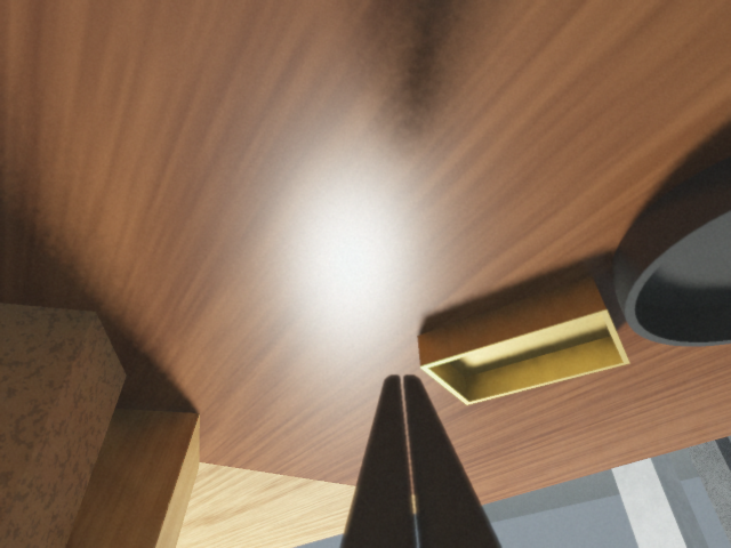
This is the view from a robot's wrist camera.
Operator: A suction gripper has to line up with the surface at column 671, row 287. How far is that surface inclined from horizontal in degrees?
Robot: 0
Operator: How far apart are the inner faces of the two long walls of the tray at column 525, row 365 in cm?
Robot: 4.1
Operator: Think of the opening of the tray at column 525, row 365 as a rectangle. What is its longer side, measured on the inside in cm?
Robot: 6.4
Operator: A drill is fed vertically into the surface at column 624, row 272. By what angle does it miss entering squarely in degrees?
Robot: 86
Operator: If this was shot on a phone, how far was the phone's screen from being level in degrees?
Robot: 51
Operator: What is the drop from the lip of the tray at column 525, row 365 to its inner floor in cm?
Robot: 1.2
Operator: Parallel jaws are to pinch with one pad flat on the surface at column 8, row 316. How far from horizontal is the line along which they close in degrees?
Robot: 0
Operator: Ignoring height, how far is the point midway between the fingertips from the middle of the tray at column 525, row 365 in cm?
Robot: 6.9
